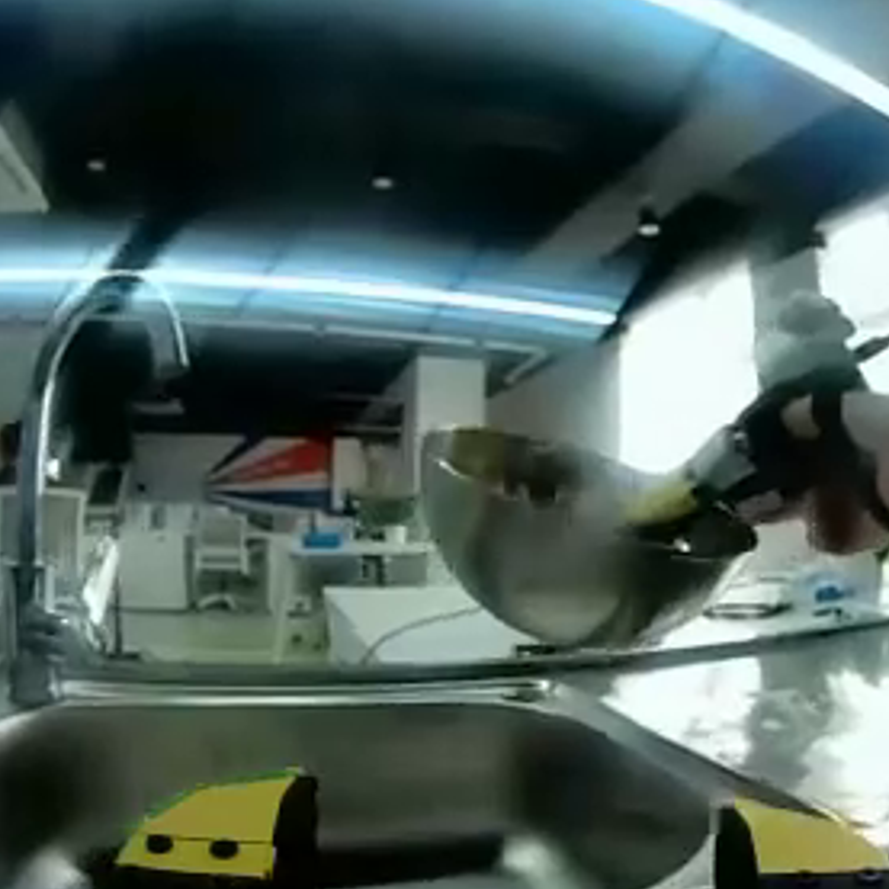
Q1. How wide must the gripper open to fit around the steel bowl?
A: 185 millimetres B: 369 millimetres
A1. A

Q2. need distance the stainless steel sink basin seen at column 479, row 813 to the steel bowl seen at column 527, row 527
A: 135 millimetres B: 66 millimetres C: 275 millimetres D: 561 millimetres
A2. C

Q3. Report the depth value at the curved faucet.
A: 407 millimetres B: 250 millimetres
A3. A

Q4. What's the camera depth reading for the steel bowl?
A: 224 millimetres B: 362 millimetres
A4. B

